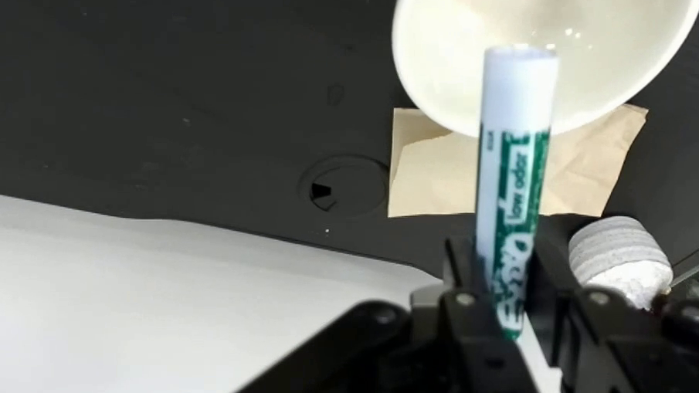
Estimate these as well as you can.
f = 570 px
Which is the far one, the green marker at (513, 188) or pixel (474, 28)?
Pixel (474, 28)
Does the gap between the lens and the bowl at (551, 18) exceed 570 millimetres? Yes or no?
No
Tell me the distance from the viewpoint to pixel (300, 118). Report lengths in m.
0.36 metres
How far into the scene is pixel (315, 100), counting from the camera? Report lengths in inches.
14 inches
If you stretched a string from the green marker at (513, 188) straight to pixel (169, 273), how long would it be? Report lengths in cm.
40 centimetres
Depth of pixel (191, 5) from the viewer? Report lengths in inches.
12 inches
